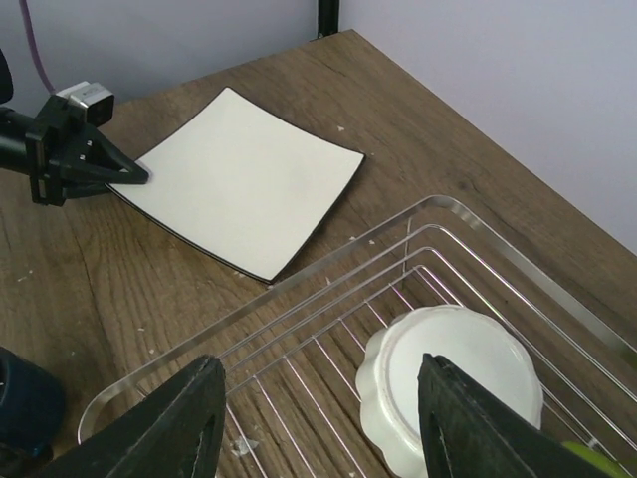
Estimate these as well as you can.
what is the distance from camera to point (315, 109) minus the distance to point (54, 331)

7.4 inches

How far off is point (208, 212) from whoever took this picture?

16.4 inches

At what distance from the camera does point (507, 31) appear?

17.2 inches

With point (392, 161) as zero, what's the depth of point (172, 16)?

3.2 inches

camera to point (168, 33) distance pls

23.4 inches

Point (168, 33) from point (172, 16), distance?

1.0 inches

